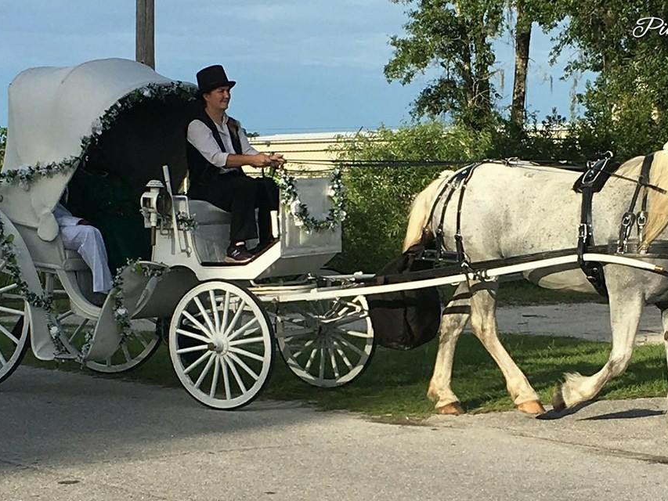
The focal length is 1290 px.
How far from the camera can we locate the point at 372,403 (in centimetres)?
926

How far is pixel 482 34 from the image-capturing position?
3028cm

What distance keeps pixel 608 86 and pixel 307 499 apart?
58.1ft

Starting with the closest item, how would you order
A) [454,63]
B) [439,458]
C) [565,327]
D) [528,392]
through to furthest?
1. [439,458]
2. [528,392]
3. [565,327]
4. [454,63]

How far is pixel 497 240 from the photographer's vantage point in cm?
884

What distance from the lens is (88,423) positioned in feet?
27.7

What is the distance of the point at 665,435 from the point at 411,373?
3153 millimetres

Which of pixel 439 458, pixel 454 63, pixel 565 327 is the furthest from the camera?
pixel 454 63

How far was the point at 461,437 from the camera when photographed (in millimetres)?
7870

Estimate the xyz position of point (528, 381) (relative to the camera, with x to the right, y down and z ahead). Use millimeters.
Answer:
(1390, 939, 9194)

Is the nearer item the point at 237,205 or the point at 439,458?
the point at 439,458

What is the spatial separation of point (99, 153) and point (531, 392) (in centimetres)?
387

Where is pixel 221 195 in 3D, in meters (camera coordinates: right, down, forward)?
(-0.82, -0.40, 9.41)

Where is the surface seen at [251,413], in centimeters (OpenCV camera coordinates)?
(-56, 112, 886)

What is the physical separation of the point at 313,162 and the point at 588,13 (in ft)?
40.8

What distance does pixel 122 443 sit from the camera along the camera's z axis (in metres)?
7.72

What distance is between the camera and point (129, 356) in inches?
430

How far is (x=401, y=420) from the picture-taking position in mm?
8562

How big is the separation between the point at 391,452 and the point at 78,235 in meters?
3.39

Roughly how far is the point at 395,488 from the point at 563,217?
2.69 meters

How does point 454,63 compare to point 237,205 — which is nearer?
point 237,205

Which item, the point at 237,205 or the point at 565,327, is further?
the point at 565,327

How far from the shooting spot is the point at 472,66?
103 feet
